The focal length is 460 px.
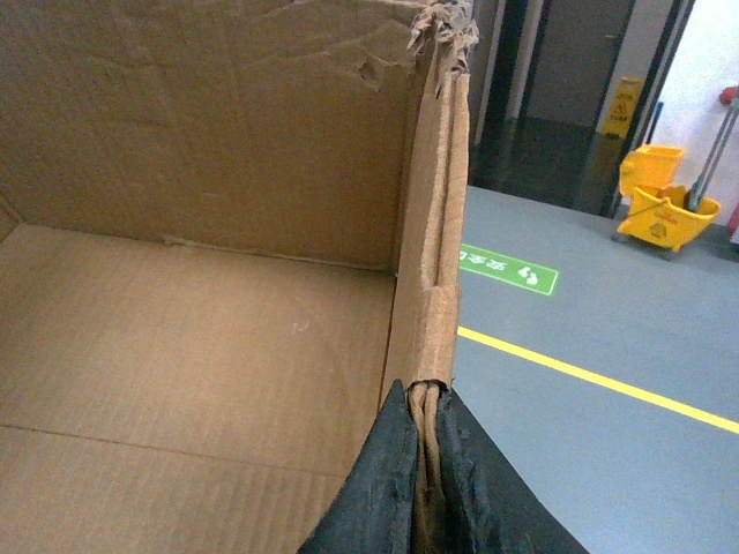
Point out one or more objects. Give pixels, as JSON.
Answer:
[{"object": "green floor sign", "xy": [508, 268]}, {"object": "yellow mop bucket", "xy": [663, 201]}]

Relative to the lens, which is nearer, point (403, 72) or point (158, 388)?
point (403, 72)

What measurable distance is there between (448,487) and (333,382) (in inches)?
8.45

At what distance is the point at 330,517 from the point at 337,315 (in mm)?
252

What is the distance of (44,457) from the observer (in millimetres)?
253

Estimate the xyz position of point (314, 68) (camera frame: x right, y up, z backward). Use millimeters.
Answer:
(-30, 105, -221)

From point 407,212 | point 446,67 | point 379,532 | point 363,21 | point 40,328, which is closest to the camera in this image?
point 379,532

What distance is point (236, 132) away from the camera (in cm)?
25.6

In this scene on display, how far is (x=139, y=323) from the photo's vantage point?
30.7cm

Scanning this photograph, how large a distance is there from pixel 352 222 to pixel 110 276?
180 millimetres

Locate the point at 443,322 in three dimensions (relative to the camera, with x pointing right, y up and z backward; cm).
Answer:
(1.5, -0.8, -10.2)

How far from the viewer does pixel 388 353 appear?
26.8cm

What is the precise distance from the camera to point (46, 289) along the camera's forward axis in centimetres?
32.1

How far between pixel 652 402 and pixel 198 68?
1839mm

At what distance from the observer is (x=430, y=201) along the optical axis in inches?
5.42

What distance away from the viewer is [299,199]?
29.2 centimetres

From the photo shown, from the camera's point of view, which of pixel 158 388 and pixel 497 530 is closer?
pixel 497 530

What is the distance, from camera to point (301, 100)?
0.235m
